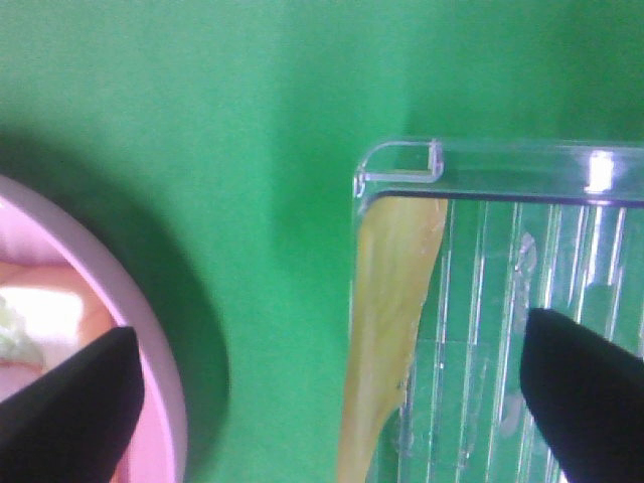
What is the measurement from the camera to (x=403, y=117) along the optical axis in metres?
0.176

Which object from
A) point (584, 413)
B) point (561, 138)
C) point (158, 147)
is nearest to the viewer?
point (584, 413)

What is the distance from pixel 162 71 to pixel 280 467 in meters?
0.169

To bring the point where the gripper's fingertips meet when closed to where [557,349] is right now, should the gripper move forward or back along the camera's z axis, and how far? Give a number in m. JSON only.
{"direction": "back", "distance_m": 0.020}

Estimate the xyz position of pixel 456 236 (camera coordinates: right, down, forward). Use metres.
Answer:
(0.048, 0.005, 0.181)

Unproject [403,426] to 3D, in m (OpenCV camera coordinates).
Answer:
(0.032, 0.080, 0.200)

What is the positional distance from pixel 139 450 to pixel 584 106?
218 millimetres

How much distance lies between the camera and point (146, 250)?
204 millimetres

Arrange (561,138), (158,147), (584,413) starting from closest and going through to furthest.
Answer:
1. (584,413)
2. (561,138)
3. (158,147)

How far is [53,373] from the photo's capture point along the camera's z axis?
93 millimetres

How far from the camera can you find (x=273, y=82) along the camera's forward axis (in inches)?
7.10

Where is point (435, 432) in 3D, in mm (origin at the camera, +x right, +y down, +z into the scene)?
(44, 82, 199)

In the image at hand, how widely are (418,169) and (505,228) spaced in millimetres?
37

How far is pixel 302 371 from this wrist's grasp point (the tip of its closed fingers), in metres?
0.090

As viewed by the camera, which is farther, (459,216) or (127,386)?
(459,216)

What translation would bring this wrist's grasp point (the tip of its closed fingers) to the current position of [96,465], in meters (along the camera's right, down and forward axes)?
(-0.043, 0.014, -0.025)

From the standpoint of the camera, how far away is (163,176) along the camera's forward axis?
0.642 ft

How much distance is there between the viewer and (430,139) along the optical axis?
17.6 centimetres

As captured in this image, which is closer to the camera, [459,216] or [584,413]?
[584,413]

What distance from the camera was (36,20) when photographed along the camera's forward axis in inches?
7.50

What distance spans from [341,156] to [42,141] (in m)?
0.119

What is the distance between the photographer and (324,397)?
0.206m

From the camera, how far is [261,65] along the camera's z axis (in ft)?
0.590

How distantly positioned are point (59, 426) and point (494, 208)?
0.144 m

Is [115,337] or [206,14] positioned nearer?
[115,337]

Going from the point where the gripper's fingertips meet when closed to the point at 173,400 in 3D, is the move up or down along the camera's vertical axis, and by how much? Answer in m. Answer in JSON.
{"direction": "down", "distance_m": 0.033}

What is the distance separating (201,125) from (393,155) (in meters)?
0.072
